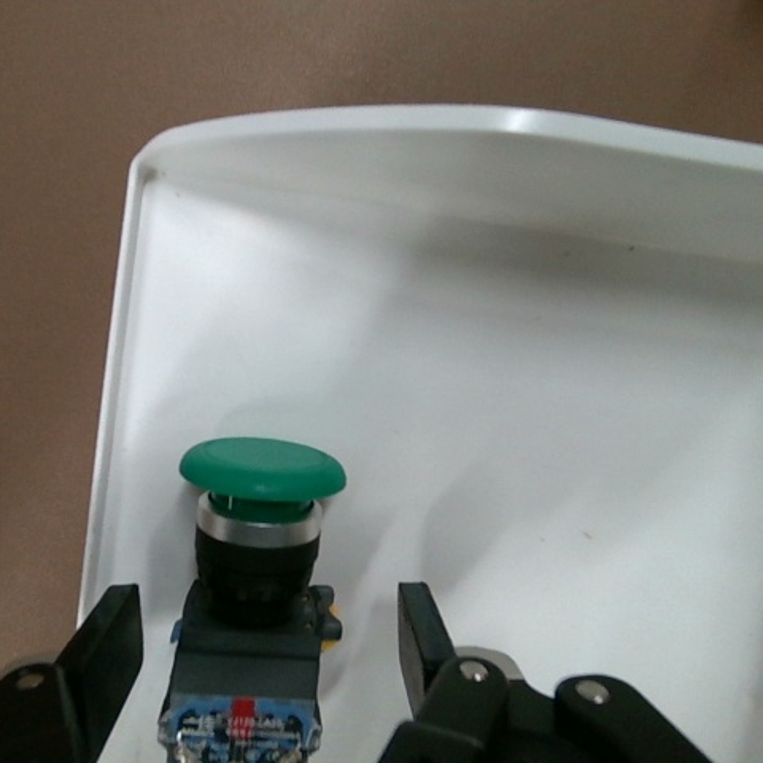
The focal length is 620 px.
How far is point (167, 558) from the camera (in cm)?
15.7
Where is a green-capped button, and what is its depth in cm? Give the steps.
Location: (258, 477)
Edges: (181, 474), (344, 485)
Span in the image = √((344 - 181)² + (485 - 474)²) = 163 px
Actual span ≈ 3.6 cm
Distance from the camera = focal length × actual span / span in the image = 620 × 3.6 / 163 = 13.7 cm
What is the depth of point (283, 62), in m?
0.24
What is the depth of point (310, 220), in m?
0.16
